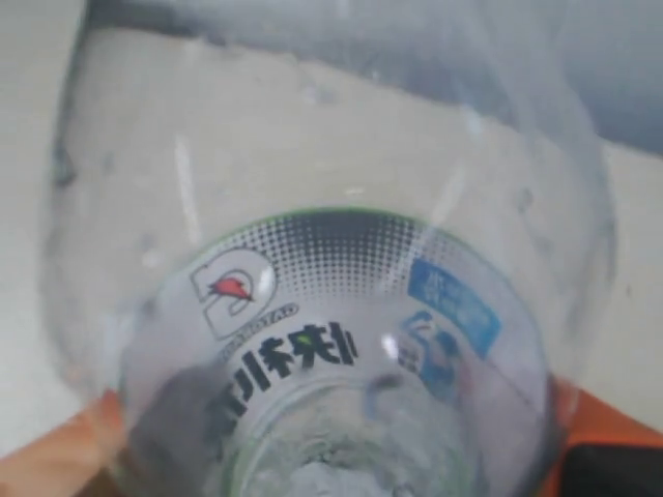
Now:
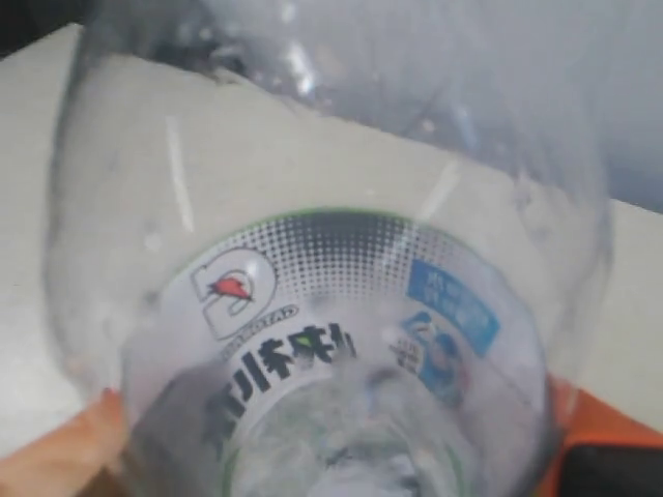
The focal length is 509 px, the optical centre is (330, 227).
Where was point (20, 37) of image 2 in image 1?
out of view
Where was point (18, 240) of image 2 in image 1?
out of view
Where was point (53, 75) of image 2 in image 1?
out of view
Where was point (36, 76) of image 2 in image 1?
out of view
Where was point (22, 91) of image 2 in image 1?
out of view
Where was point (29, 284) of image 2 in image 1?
out of view
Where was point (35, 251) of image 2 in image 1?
out of view
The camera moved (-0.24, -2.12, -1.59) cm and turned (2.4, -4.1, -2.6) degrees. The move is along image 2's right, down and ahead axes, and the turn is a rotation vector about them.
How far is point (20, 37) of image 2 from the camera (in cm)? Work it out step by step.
Match in image 1: out of view, so can't triangulate
Estimated depth ≈ 105.4 cm
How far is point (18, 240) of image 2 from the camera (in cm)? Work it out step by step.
Match in image 1: out of view, so can't triangulate
Estimated depth ≈ 57.6 cm
